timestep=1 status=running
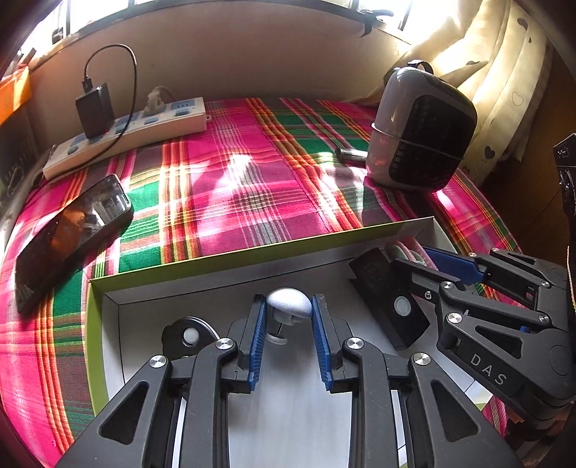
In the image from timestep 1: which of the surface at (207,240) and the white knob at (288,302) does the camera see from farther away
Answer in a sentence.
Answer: Comparing how far the surface at (207,240) and the white knob at (288,302) are from the camera, the farther is the surface at (207,240).
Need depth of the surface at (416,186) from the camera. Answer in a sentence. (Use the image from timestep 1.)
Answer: Looking through the camera, the surface at (416,186) is about 20.6 cm away.
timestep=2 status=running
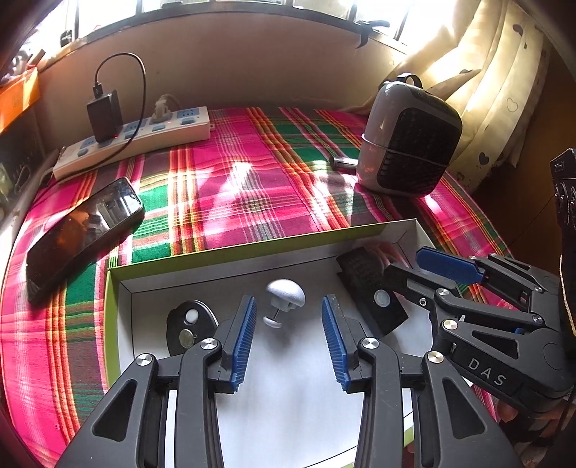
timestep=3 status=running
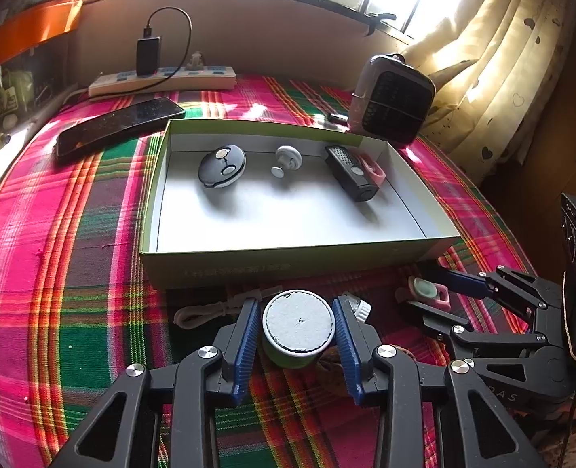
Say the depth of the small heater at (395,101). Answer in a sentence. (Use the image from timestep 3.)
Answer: Along the camera's viewing axis, the small heater at (395,101) is 28.8 cm out.
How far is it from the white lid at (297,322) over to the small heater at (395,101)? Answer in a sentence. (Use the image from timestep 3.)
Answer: A straight line from the white lid at (297,322) to the small heater at (395,101) would be 32.1 cm long.
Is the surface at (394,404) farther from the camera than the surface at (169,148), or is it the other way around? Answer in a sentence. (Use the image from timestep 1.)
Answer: Between the surface at (394,404) and the surface at (169,148), the greater distance from the camera belongs to the surface at (169,148).
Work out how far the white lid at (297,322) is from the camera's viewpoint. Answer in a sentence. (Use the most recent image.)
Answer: In camera coordinates, the white lid at (297,322) has a depth of 10.8 cm.
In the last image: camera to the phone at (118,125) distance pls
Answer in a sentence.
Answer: In camera coordinates, the phone at (118,125) has a depth of 21.0 cm.
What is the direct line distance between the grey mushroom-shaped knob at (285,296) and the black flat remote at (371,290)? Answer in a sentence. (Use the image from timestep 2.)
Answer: Between the grey mushroom-shaped knob at (285,296) and the black flat remote at (371,290), the distance is 5.9 cm.
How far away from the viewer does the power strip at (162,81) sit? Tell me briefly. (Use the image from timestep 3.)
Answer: The depth of the power strip at (162,81) is 30.1 cm.
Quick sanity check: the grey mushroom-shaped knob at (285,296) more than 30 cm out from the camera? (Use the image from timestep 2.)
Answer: No.
